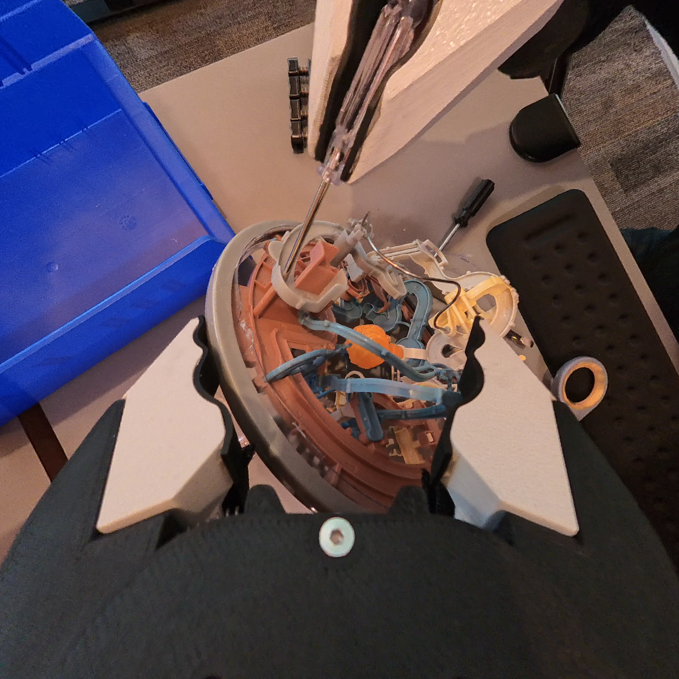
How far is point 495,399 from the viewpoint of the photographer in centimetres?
8.2

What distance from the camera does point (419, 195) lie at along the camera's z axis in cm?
28.7

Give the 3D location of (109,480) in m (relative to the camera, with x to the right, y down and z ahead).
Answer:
(-0.050, 0.031, 0.062)

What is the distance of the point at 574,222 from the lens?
10.72 inches

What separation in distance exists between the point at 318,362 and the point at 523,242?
0.259 metres

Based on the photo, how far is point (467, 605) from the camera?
0.137ft

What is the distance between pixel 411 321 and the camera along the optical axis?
0.176 meters

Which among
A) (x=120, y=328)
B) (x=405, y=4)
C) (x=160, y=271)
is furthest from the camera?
(x=120, y=328)

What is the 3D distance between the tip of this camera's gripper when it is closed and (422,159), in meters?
0.232

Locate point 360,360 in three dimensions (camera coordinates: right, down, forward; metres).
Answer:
(0.011, 0.012, 0.155)

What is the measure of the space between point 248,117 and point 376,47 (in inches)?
10.29

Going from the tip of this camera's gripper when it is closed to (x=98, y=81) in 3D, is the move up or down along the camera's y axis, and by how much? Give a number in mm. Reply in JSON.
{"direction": "up", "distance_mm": 200}

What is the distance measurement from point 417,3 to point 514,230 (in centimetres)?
25.4

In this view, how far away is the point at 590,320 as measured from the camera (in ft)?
0.890

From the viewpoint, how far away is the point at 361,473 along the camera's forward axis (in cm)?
11.7

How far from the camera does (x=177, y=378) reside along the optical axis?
0.089 meters

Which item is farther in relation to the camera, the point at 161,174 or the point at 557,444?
the point at 161,174

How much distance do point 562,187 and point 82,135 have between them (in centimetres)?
47.1

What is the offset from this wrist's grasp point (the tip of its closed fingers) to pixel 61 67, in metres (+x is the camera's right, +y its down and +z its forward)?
(-0.214, -0.194, 0.067)

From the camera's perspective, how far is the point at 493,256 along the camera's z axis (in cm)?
28.8

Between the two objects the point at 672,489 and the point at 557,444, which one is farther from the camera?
the point at 672,489

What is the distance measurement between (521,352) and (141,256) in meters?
0.377

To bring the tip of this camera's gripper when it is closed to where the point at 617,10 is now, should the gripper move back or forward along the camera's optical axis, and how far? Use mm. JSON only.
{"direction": "back", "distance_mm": 69}

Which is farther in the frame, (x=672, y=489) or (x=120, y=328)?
(x=672, y=489)

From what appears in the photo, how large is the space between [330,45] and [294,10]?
1549 millimetres

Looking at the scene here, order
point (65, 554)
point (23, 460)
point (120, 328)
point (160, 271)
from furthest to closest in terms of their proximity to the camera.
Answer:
1. point (23, 460)
2. point (120, 328)
3. point (160, 271)
4. point (65, 554)

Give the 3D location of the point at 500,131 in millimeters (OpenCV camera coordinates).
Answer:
(167, -217, 296)
